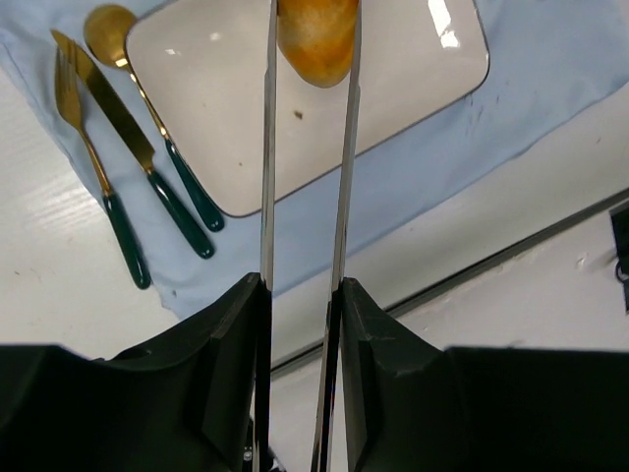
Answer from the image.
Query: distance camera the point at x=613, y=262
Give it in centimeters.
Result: About 40.1 cm
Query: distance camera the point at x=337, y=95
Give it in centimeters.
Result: About 30.3 cm
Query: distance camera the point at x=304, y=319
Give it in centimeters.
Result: About 35.5 cm
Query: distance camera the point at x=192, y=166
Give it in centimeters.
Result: About 28.5 cm
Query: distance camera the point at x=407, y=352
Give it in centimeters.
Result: About 7.5 cm
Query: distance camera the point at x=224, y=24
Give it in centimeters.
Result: About 27.4 cm
